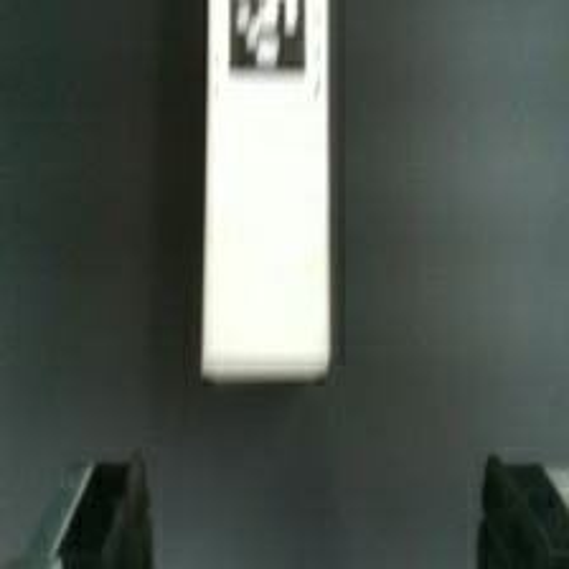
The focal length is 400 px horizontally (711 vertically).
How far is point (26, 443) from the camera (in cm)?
12.1
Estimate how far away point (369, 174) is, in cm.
13.5
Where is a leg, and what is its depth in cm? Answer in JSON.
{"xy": [267, 217], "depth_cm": 10.0}
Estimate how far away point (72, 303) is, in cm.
12.5
